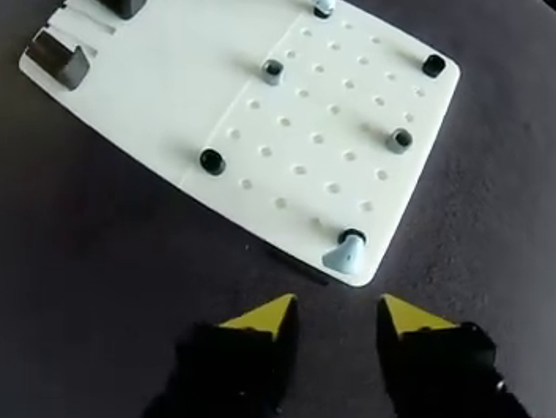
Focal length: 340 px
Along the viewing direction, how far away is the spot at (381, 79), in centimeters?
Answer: Around 18.4 cm.
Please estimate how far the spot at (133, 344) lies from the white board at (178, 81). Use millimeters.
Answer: 154 mm
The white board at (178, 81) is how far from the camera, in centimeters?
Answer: Estimated at 18.3 cm.
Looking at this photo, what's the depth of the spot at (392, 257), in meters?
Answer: It's 0.176 m away.
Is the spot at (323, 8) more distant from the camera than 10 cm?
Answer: yes
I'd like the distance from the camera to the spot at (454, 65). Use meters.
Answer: The spot at (454, 65) sits about 0.188 m away.
